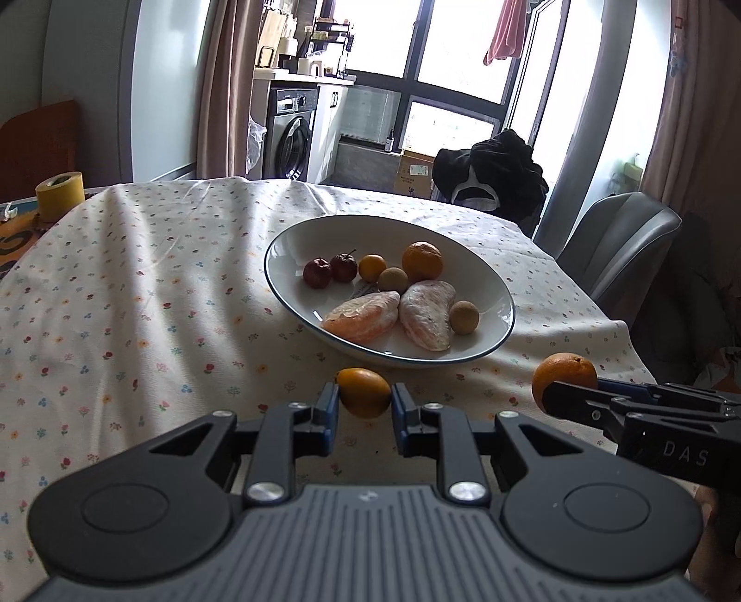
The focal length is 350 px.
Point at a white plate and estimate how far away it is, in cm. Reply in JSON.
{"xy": [323, 237], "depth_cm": 31.9}
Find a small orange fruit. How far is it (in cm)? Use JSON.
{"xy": [572, 368], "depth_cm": 16.7}
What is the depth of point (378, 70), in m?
2.318
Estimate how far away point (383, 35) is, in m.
2.130
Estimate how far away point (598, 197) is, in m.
1.075
